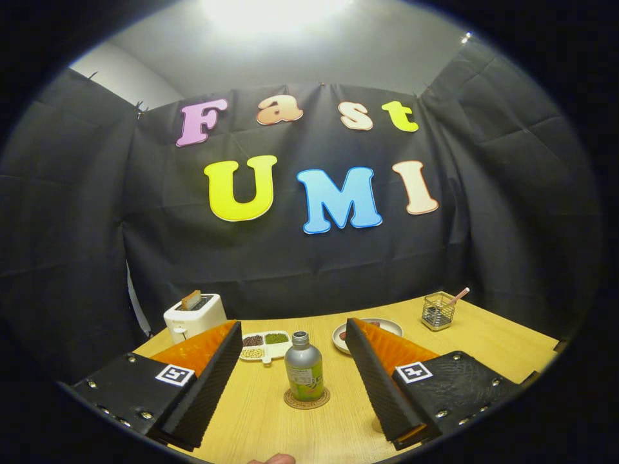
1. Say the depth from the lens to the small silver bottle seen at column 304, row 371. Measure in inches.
9.7 in
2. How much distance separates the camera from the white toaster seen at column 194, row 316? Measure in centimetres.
40.5 cm
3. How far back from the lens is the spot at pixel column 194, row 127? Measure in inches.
31.0 in
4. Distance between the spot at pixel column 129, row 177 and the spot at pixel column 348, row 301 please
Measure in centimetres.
120.7 cm
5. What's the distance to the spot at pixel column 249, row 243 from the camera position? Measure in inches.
30.6 in
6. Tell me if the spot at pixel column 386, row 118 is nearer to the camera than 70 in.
yes
